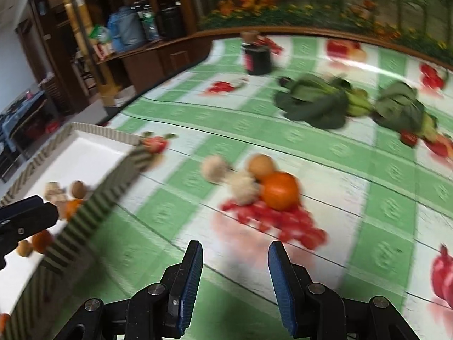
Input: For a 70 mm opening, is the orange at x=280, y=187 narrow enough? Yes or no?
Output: Yes
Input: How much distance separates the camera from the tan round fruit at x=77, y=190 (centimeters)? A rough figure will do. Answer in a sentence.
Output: The tan round fruit at x=77, y=190 is at a depth of 22 cm.
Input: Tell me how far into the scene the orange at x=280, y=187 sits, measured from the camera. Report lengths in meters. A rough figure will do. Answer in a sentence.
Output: The distance between the lens and the orange at x=280, y=187 is 0.17 m.
